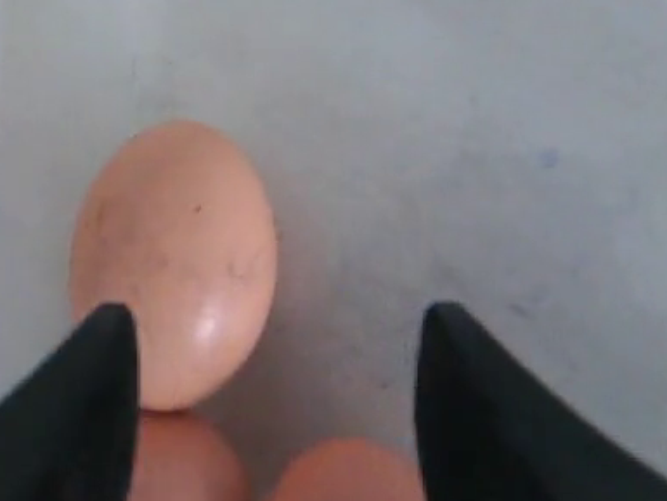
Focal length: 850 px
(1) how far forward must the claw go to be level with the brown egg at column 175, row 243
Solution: 40 mm
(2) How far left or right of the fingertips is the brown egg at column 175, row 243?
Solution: 18 mm left
